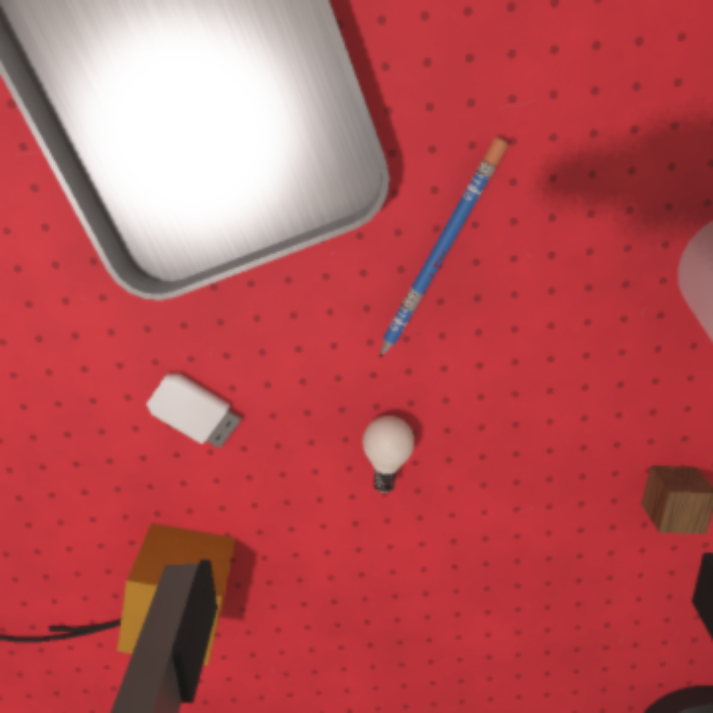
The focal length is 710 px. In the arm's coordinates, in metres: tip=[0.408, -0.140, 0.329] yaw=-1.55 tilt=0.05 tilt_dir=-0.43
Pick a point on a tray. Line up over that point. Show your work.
Tray: pixel (193, 127)
Where the gripper would land: (385, 216)
Error right in the image ≈ -0.098 m
Error up in the image ≈ 0.049 m
Image right, in the arm's axes = (cos(yaw), sin(yaw)) = (cos(-1.55), sin(-1.55)) = (0.021, -1.000)
Image up, in the arm's axes = (-sin(yaw), cos(yaw)) = (1.000, 0.021)
Move = error right × image right + error up × image up = -0.098 × (0.021, -1.000) + 0.049 × (1.000, 0.021) = (0.047, 0.099) m
Goal = tip + move = (0.408, -0.140) + (0.047, 0.099) = (0.455, -0.041) m
Length of the move = √(0.047² + 0.099²) = 0.110 m
Lined up already (within 0.02 m)? 0.110 ≥ 0.02, so no
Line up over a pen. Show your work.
Pen: pixel (444, 242)
Where the gripper would land: (385, 216)
Error right in the image ≈ 0.032 m
Error up in the image ≈ -0.013 m
Image right, in the arm's axes = (cos(yaw), sin(yaw)) = (cos(-1.55), sin(-1.55)) = (0.021, -1.000)
Image up, in the arm's axes = (-sin(yaw), cos(yaw)) = (1.000, 0.021)
Move = error right × image right + error up × image up = 0.032 × (0.021, -1.000) + (-0.013) × (1.000, 0.021) = (-0.012, -0.032) m
Goal = tip + move = (0.408, -0.140) + (-0.012, -0.032) = (0.396, -0.172) m
Length of the move = √((-0.012)² + (-0.032)²) = 0.034 m
Lined up already (within 0.02 m)? 0.034 ≥ 0.02, so no
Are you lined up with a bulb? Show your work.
Bulb: pixel (387, 448)
Where the gripper would land: (385, 216)
Error right in the image ≈ -0.002 m
Error up in the image ≈ -0.127 m
Image right, in the arm's axes = (cos(yaw), sin(yaw)) = (cos(-1.55), sin(-1.55)) = (0.021, -1.000)
Image up, in the arm's axes = (-sin(yaw), cos(yaw)) = (1.000, 0.021)
Move = error right × image right + error up × image up = -0.002 × (0.021, -1.000) + (-0.127) × (1.000, 0.021) = (-0.127, -0.001) m
Goal = tip + move = (0.408, -0.140) + (-0.127, -0.001) = (0.281, -0.141) m
Length of the move = √((-0.127)² + (-0.001)²) = 0.127 m
Lined up (within 0.02 m)? 0.127 ≥ 0.02, so no
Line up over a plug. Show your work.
Plug: pixel (193, 410)
Where the gripper would land: (385, 216)
Error right in the image ≈ -0.115 m
Error up in the image ≈ -0.110 m
Image right, in the arm's axes = (cos(yaw), sin(yaw)) = (cos(-1.55), sin(-1.55)) = (0.021, -1.000)
Image up, in the arm's axes = (-sin(yaw), cos(yaw)) = (1.000, 0.021)
Move = error right × image right + error up × image up = -0.115 × (0.021, -1.000) + (-0.110) × (1.000, 0.021) = (-0.112, 0.113) m
Goal = tip + move = (0.408, -0.140) + (-0.112, 0.113) = (0.296, -0.027) m
Length of the move = √((-0.112)² + 0.113²) = 0.159 m
Lined up already (within 0.02 m)? 0.159 ≥ 0.02, so no
